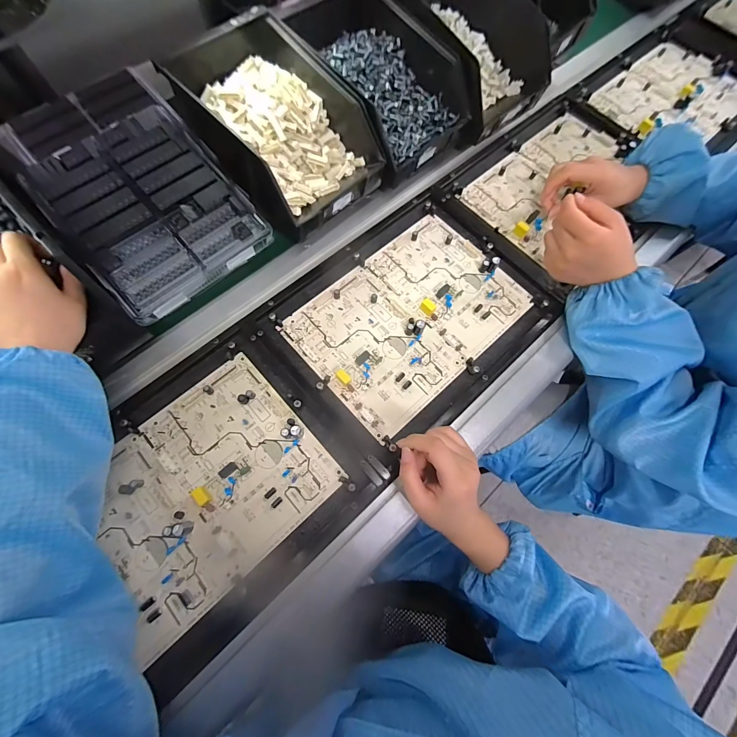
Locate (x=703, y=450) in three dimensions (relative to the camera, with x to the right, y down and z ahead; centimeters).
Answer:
(35.4, 8.6, 36.1)

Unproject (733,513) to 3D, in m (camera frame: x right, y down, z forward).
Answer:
(0.371, 0.147, 0.347)

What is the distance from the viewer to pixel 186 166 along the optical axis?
0.384m

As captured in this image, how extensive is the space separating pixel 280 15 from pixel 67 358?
1.526ft

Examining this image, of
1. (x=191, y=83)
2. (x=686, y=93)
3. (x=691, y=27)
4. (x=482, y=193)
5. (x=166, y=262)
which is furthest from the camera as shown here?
(x=691, y=27)

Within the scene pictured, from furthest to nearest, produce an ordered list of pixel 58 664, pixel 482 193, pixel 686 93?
pixel 686 93
pixel 482 193
pixel 58 664

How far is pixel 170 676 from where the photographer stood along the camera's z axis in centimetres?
30.8

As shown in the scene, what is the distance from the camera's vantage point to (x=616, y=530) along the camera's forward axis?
104.7 cm

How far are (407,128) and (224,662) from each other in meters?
0.640

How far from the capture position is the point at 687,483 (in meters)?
0.366

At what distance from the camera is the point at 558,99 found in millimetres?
590

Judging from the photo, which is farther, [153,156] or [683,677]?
[683,677]

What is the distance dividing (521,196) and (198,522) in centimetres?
61.5

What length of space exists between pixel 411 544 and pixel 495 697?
0.293m

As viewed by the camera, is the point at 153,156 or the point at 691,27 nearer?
the point at 153,156

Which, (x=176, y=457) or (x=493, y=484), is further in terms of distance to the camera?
(x=493, y=484)

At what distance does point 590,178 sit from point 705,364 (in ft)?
0.901

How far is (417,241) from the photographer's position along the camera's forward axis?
19.27 inches

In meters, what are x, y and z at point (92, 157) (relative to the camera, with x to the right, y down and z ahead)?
(-0.297, -0.228, 0.368)

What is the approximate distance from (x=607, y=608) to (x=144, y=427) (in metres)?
0.521

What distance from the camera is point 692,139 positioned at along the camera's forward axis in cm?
43.5

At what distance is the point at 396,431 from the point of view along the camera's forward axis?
1.298 ft

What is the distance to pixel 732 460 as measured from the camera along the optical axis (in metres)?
0.347
